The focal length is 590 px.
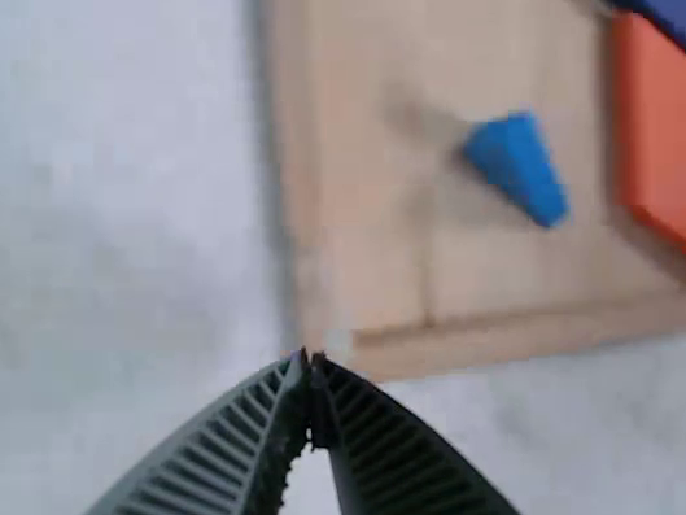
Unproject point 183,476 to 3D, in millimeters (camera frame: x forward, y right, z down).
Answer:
(92, -25, 34)

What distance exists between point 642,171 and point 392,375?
0.251 ft

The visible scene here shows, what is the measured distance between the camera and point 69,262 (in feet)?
0.468

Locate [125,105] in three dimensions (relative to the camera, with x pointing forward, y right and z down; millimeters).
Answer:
(136, -50, -35)

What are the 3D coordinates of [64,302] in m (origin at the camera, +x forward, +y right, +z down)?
(0.144, -0.069, 0.011)

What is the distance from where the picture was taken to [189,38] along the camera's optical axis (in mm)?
134

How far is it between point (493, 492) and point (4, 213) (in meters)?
0.124

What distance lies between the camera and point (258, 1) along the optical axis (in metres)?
0.133

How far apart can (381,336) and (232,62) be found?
0.244 feet

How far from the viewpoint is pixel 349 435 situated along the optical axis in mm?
103

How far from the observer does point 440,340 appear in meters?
0.149

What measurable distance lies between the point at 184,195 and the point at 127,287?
0.027 meters

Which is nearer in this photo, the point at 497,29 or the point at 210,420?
the point at 210,420

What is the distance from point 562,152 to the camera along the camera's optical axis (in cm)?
14.1

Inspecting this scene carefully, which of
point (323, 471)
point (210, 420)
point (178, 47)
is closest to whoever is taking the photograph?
point (210, 420)

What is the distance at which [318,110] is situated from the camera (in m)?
0.136

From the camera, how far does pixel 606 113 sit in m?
0.140

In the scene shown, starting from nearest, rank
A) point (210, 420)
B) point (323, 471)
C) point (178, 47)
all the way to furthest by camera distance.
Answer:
point (210, 420), point (178, 47), point (323, 471)

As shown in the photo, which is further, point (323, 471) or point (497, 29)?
point (323, 471)

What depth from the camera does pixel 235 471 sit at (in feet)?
0.304

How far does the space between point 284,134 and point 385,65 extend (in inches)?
1.10

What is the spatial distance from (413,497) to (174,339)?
0.080 metres
